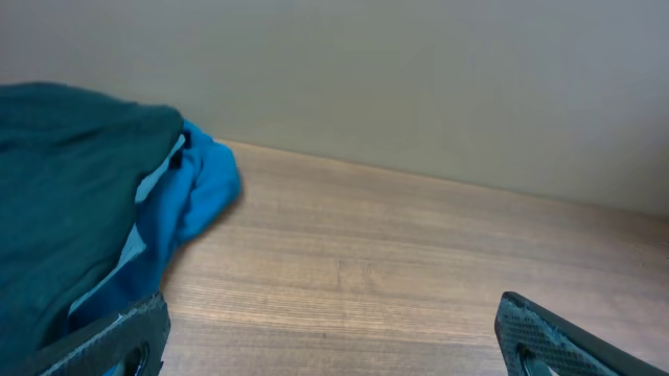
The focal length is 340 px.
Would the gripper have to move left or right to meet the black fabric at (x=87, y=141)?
Left.
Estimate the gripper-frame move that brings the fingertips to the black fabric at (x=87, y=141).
Left by 26.8 centimetres; down by 4.2 centimetres; forward by 27.7 centimetres.
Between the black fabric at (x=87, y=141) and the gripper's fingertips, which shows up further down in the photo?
The gripper's fingertips.
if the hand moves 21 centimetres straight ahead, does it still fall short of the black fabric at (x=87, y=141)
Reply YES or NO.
YES.
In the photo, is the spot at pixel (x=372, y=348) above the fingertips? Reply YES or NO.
NO.
